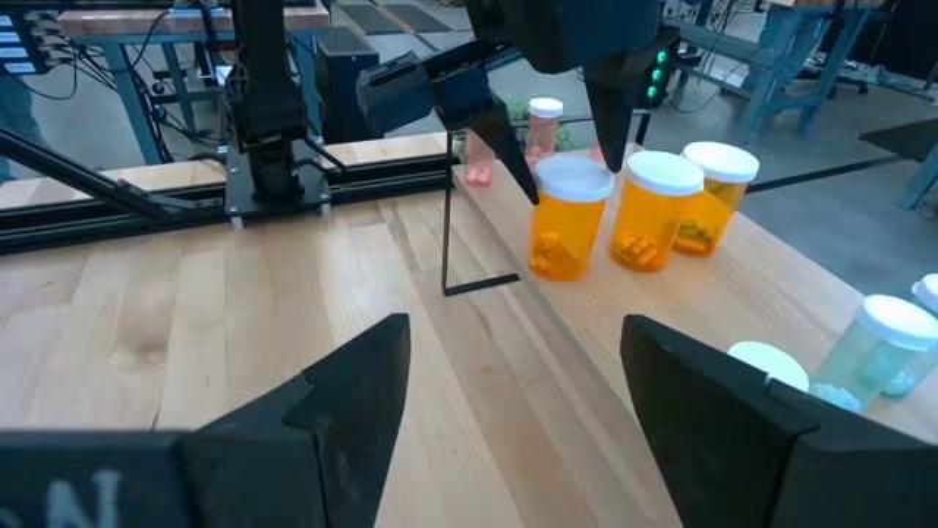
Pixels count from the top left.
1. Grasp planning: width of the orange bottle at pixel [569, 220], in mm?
Around 39mm.
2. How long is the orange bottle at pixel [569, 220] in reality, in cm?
Around 7.8cm.
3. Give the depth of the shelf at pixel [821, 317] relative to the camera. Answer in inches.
Around 10.9in.
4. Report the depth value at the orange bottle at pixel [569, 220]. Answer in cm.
Around 27.9cm.
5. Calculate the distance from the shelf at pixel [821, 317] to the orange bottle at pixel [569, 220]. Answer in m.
Around 0.159m.
